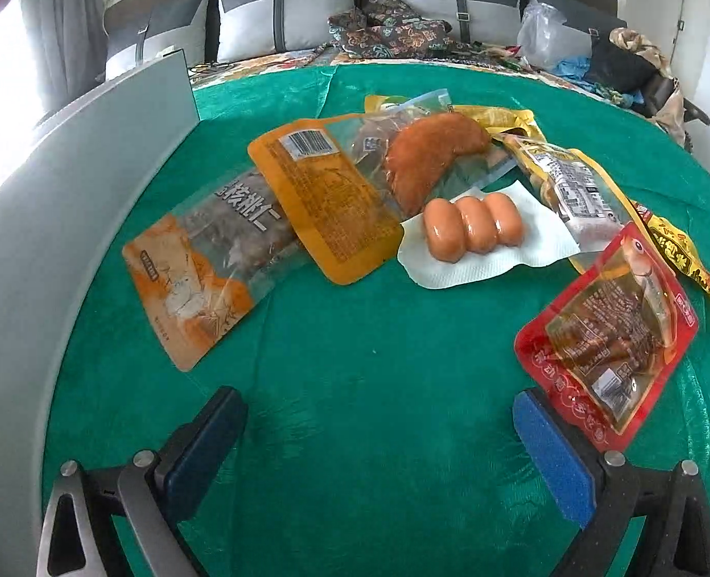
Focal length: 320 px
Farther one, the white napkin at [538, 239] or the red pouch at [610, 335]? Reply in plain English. In this photo, of the white napkin at [538, 239] and the red pouch at [610, 335], the more distant one is the white napkin.
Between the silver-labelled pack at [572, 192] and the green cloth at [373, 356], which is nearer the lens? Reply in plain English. Checking the green cloth at [373, 356] against the silver-labelled pack at [572, 192], the one with less depth is the green cloth.
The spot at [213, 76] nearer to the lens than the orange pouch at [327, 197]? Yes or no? No.
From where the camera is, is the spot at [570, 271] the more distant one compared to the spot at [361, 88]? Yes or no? No.
